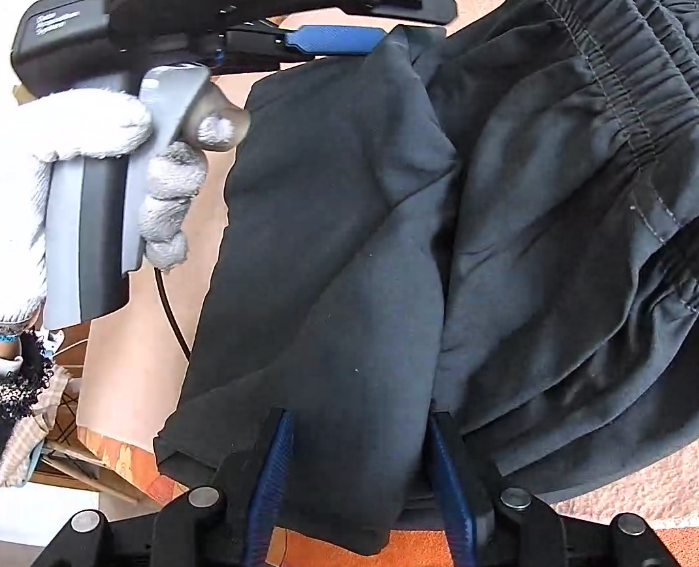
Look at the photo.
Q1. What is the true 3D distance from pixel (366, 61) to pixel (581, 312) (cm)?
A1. 14.5

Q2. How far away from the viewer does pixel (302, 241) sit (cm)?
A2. 19.9

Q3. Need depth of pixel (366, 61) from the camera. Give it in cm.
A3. 16.8

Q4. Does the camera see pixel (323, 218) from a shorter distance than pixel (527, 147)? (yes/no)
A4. No.

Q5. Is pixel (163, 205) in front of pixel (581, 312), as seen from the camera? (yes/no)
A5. No.

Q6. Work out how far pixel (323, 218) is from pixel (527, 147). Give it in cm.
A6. 10.8

